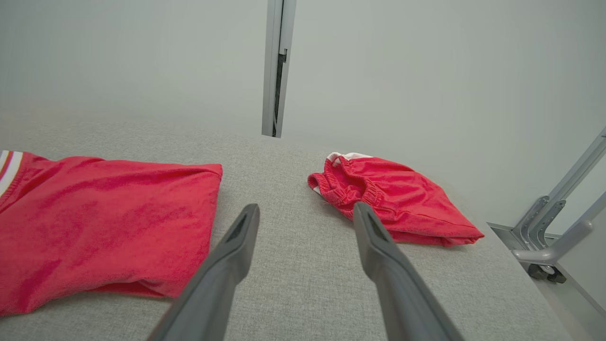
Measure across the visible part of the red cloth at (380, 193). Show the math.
Physical size ≈ 19.7 cm
Edges: (324, 166), (476, 240)
Size in pixels = √((476 − 324)² + (240 − 166)²) = 169 px
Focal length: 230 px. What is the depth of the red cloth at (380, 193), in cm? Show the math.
Depth = focal length × physical size ÷ size in pixels = 230 × 19.7 ÷ 169 = 26.8 cm
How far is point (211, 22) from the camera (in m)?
0.491
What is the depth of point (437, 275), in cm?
23.8
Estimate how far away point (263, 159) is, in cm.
34.4
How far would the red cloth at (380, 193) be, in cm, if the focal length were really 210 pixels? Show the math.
Depth = focal length × physical size ÷ size in pixels = 210 × 19.7 ÷ 169 = 24.5 cm
